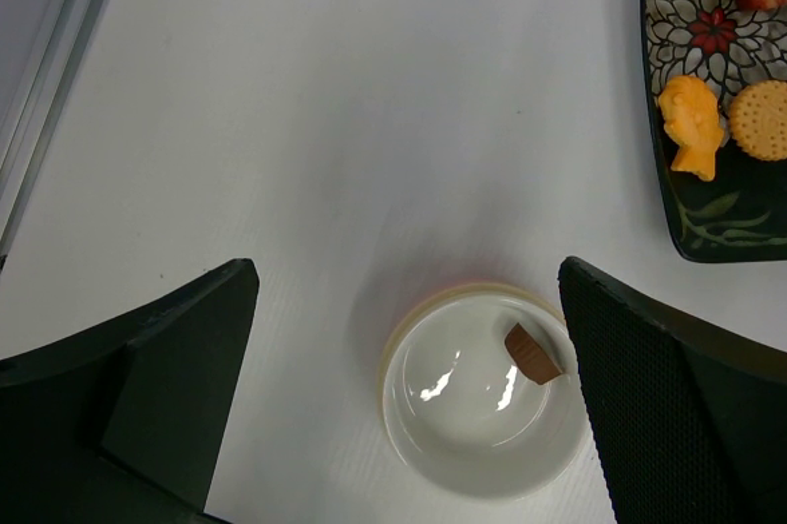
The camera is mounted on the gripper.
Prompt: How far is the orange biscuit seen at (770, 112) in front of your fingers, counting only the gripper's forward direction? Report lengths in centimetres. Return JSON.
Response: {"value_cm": 15.9}

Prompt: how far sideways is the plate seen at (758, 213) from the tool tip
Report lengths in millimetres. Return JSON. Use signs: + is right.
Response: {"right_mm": 213}

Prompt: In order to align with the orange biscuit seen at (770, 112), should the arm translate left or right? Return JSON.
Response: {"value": "right"}

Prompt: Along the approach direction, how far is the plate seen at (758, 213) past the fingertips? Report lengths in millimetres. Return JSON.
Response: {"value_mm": 117}

